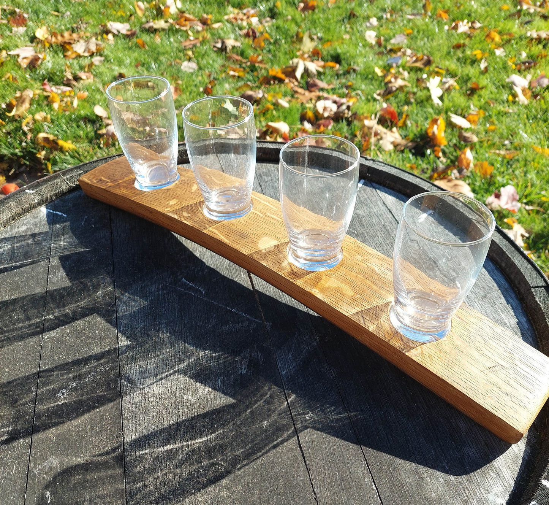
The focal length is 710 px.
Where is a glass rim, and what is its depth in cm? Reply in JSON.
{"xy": [459, 197], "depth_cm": 50.8}
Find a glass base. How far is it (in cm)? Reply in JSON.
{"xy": [416, 332], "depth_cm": 52.3}
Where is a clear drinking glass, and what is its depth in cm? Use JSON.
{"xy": [436, 260], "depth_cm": 48.2}
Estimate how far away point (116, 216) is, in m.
0.684
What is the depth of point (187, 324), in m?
0.558
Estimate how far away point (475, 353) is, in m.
0.512
